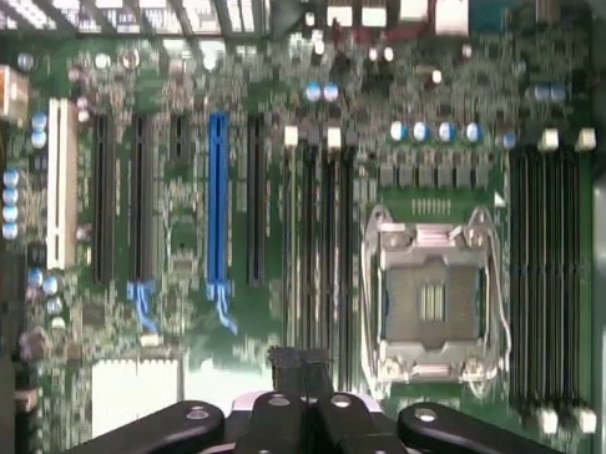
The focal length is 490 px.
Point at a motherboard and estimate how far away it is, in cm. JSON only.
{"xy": [374, 203], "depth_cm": 26.9}
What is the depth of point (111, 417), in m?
0.255
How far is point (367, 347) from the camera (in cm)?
26.6
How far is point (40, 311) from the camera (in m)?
0.264
